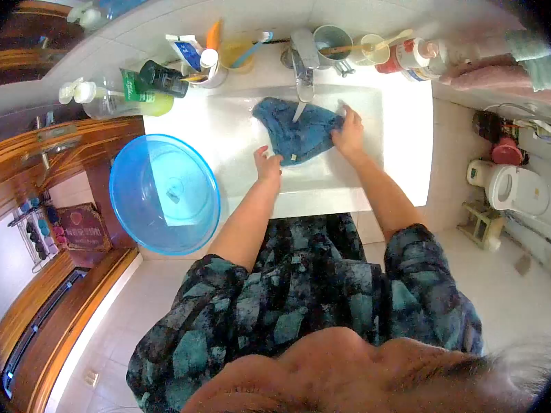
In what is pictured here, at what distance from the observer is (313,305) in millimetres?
238

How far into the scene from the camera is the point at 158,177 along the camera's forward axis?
1.736ft

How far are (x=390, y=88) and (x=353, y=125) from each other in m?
0.160

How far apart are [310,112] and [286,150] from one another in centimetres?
13.6

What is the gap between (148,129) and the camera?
0.476m

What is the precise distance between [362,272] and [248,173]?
17.00 inches

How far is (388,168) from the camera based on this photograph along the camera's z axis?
0.516 metres

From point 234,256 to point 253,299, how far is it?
14.5 centimetres

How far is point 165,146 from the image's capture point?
49.2 cm

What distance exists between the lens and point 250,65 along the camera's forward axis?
0.379m

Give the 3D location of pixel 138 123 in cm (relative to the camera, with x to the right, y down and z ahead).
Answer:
(-37.7, -23.2, 46.6)

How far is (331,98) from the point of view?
0.530m

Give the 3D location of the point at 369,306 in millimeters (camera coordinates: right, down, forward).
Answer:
(106, 111, 202)

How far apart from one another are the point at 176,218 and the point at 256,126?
35.5 centimetres

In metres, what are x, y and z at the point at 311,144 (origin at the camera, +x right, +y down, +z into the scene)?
(0.108, -0.185, 0.606)

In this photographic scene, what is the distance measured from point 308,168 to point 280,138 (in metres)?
0.123

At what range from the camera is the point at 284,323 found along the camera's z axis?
0.208 m

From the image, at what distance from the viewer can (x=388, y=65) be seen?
346mm
